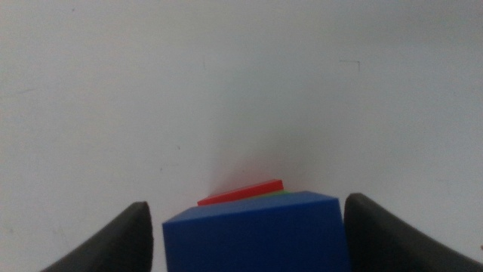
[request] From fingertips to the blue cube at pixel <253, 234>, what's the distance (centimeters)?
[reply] 2.5 cm
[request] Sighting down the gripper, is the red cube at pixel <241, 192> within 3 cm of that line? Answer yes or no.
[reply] no
